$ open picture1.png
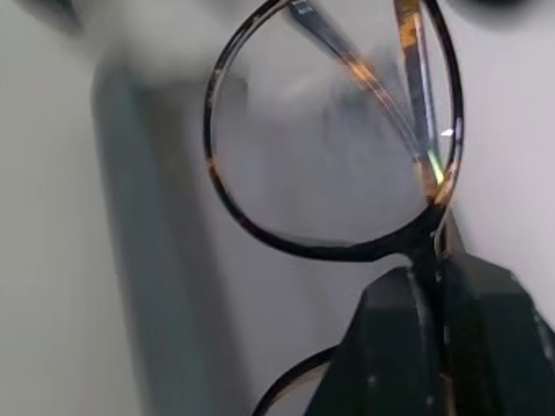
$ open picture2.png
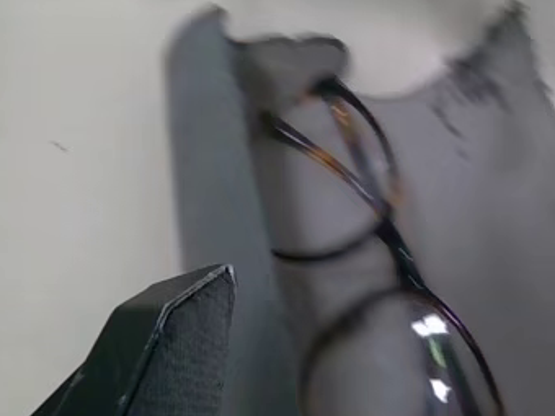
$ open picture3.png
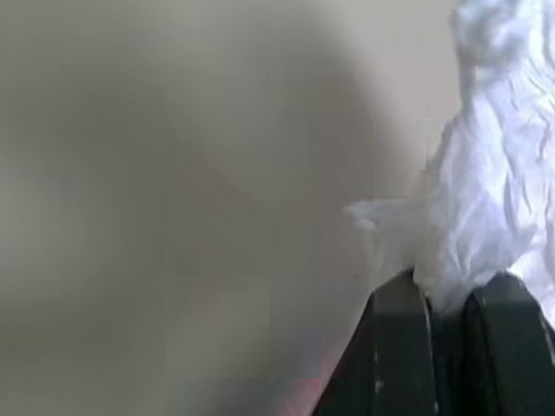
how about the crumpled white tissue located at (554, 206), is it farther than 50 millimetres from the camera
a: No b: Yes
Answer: b: Yes
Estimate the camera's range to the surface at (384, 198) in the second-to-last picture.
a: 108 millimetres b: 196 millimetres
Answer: b: 196 millimetres
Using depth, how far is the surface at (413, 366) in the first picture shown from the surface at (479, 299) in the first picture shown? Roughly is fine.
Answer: 13 millimetres
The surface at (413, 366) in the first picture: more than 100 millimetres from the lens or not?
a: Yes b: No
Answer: b: No
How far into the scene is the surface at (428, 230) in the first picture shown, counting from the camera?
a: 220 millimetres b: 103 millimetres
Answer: b: 103 millimetres
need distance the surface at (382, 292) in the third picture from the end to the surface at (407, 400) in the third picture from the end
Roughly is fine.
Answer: 22 millimetres
